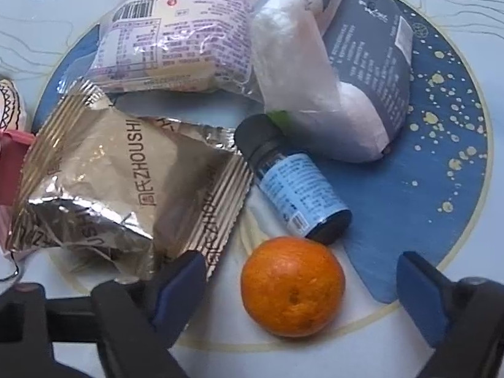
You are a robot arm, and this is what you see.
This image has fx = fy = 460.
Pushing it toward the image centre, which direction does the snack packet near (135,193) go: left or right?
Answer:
Right
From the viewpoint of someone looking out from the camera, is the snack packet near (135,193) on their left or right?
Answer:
Left
